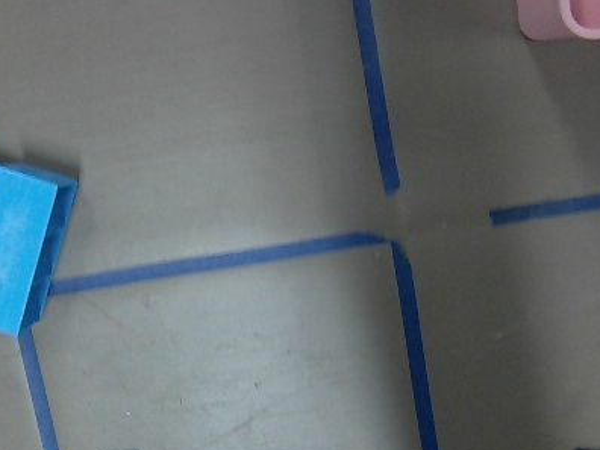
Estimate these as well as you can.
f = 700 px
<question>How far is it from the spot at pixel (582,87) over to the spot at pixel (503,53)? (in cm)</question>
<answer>5.0cm</answer>
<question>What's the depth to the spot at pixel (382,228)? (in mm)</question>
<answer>423mm</answer>
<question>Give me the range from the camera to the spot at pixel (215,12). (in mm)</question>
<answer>406mm</answer>
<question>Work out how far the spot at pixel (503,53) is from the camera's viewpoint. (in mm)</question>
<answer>403mm</answer>
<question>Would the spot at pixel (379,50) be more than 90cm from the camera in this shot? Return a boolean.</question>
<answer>false</answer>
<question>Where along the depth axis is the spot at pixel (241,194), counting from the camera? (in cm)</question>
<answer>42.4cm</answer>
